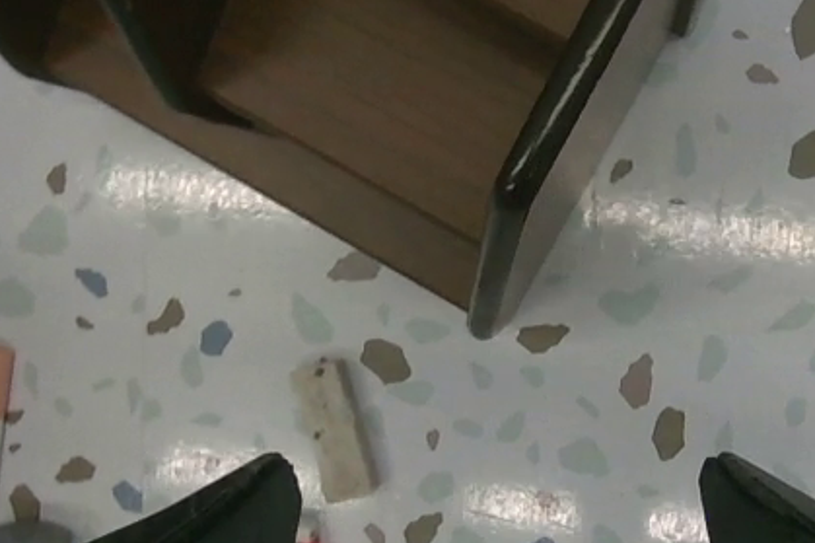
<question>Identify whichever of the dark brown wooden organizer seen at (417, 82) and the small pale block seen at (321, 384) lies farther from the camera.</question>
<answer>The small pale block.</answer>
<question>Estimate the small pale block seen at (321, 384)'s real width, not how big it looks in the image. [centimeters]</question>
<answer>2.0 cm.</answer>
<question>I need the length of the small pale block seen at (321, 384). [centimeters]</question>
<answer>5.4 cm.</answer>
